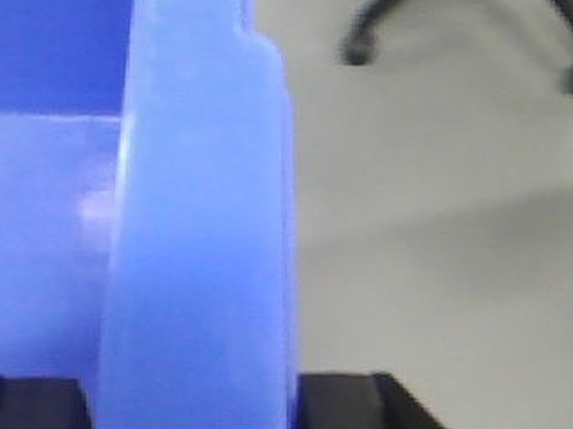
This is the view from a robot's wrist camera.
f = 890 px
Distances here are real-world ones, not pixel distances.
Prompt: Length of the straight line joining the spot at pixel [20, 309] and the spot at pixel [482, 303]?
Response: About 33.3 inches.

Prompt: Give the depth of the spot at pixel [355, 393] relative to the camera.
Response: About 4.2 inches.

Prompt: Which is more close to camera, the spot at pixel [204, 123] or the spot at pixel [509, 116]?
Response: The spot at pixel [204, 123].

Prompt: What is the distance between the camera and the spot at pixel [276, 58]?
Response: About 4.7 inches.

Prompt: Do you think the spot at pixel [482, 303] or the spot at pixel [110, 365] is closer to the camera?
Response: The spot at pixel [110, 365].

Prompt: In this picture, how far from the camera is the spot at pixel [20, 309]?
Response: About 11.4 inches.

